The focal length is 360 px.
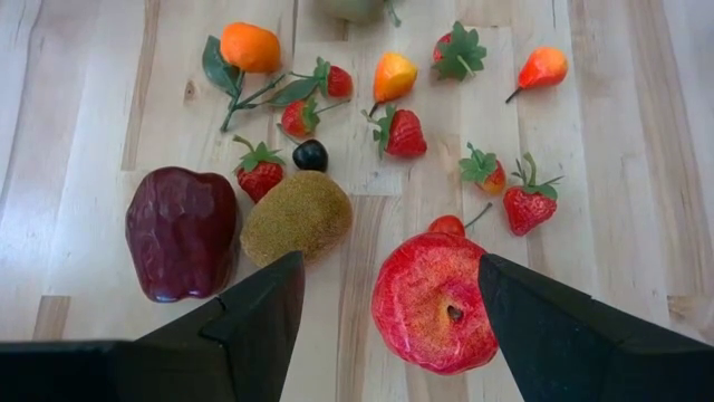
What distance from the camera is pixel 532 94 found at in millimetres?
274

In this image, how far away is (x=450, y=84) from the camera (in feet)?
0.92

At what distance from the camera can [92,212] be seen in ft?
0.89

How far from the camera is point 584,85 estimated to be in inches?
10.76

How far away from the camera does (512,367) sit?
0.09 meters

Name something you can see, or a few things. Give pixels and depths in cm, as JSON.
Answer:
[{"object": "dark red apple", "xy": [182, 232], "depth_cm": 20.8}, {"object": "brown kiwi", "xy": [297, 216], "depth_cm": 21.2}]

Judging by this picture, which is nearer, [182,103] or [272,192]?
[272,192]

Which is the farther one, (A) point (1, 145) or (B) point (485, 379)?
(A) point (1, 145)

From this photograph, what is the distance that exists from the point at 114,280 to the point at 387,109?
0.23 m

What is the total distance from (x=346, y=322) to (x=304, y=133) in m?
0.14

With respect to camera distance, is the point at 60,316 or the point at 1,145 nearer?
the point at 60,316

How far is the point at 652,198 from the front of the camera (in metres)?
0.25

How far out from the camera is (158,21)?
304 millimetres

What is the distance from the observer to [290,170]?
269 millimetres

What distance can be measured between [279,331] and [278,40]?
0.24m

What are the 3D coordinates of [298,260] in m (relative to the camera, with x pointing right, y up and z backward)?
(-0.017, -0.016, -0.101)

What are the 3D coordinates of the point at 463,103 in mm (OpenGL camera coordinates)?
(79, 77, -275)

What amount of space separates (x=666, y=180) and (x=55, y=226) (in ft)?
1.49
